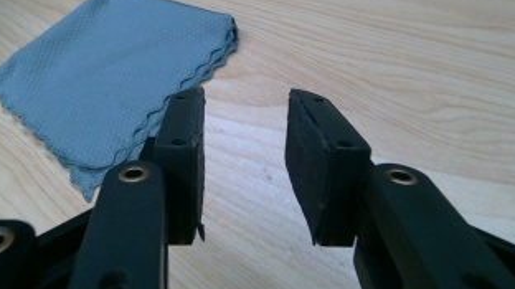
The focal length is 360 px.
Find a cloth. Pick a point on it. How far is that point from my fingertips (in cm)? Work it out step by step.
Where the fingertips would meet: at (245, 128), depth ≈ 11.2 cm
Cloth: at (88, 83), depth ≈ 22.6 cm
Forward = object depth - fingertip depth = 22.6 - 11.2 = 11.4 cm
Right of the fingertips ≈ -9.0 cm
Down from the fingertips ≈ -2.1 cm
Straight-line distance = sqrt(forward^2 + right^2 + down^2) = sqrt(11.4^2 + (-9.0)^2 + (-2.1)^2) = 14.7 cm
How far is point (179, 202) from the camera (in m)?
0.074
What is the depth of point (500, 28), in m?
0.202
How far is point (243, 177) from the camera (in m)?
0.168
